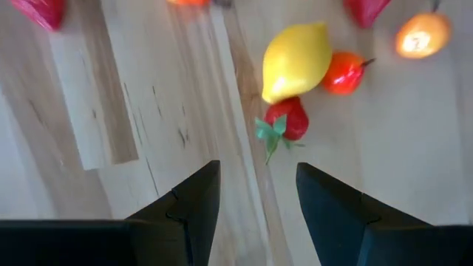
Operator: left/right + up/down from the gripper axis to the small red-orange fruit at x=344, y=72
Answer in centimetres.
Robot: right: 6 centimetres; up: 4 centimetres
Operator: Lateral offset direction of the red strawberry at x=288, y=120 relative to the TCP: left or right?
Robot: right
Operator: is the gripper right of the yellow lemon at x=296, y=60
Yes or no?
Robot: no
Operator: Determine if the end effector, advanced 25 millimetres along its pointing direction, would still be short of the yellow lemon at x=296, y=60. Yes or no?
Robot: yes
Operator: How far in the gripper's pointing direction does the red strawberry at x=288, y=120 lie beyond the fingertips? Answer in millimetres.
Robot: 64 millimetres
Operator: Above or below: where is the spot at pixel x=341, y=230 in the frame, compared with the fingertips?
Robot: below
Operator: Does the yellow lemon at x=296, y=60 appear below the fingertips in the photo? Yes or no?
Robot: no
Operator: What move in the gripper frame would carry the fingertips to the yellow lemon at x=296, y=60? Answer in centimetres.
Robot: right: 3 centimetres; up: 5 centimetres; forward: 6 centimetres
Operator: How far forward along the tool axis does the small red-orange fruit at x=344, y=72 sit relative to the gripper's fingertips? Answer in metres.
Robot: 0.07 metres
